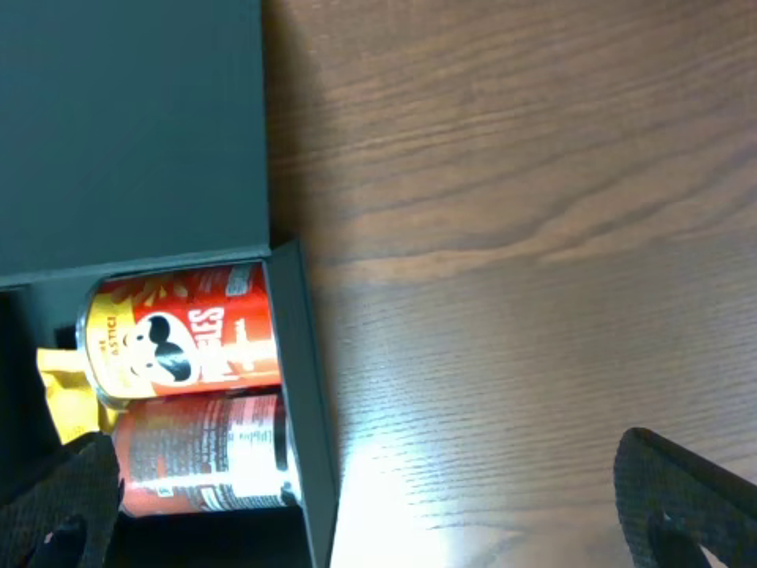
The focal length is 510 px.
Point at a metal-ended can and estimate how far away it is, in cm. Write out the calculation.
Pixel: (175, 333)
Edge pixels: (80, 348), (270, 321)
Apparent span = √((270 − 80)² + (348 − 321)²) = 192 px
Real span ≈ 9.7 cm
Depth = focal length × real span / apparent span = 510 × 9.7 / 192 = 25.8 cm
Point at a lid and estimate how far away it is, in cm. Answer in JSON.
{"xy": [76, 158], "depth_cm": 25.0}
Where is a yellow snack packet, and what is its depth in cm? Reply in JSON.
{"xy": [81, 417], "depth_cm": 30.2}
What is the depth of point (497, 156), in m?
0.291
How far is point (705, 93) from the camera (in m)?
0.279
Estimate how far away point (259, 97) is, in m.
0.248
